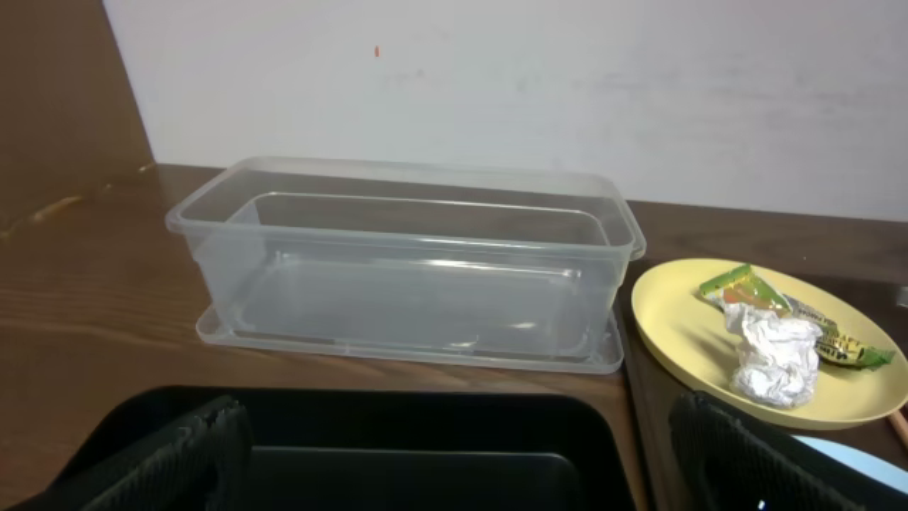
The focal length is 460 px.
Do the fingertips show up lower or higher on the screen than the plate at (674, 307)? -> Lower.
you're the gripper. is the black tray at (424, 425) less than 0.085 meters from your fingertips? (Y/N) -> N.
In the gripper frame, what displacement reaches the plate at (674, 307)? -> Right by 0.185 meters; down by 0.140 meters; forward by 0.263 meters.
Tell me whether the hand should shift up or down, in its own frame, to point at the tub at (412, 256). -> Down.
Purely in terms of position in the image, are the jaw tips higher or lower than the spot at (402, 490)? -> Higher.
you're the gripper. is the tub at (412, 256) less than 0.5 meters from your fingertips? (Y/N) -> Y.
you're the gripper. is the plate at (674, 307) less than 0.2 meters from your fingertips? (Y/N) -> N.
